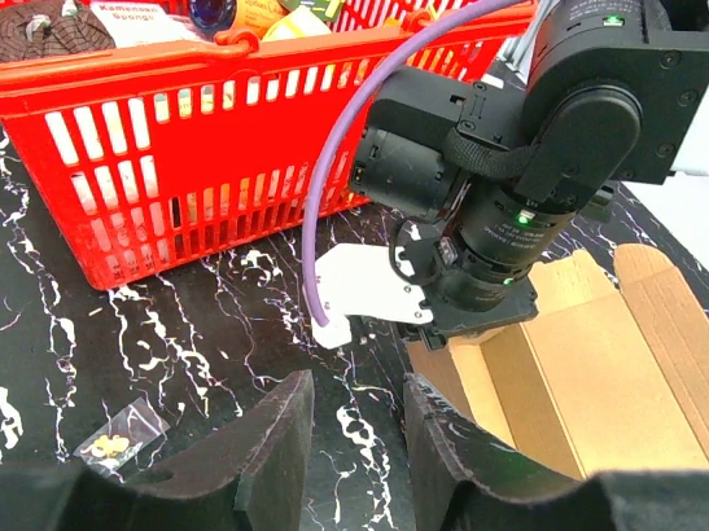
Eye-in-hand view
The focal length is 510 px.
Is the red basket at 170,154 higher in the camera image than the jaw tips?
yes
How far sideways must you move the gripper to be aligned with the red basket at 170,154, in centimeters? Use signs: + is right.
-13.5
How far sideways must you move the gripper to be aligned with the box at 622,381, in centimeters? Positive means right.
21.2
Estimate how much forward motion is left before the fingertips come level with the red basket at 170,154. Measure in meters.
0.232
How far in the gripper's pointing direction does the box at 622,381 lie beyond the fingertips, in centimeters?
14.3
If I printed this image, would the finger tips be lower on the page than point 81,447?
no
